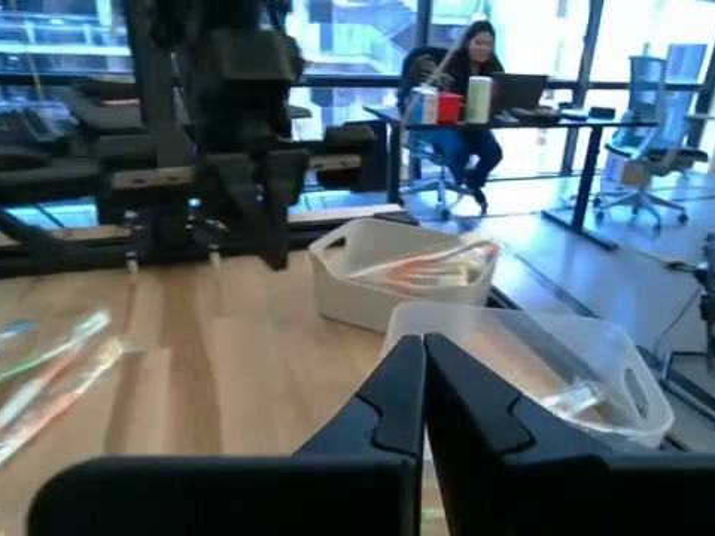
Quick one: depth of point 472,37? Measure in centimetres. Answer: 259.4cm
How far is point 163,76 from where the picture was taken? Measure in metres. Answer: 0.603m
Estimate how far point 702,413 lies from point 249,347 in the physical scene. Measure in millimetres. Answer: 1768mm
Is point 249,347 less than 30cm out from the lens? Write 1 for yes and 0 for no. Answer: 0
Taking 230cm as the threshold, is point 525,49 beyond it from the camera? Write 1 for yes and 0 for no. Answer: 1
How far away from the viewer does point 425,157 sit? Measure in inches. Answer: 134.7in
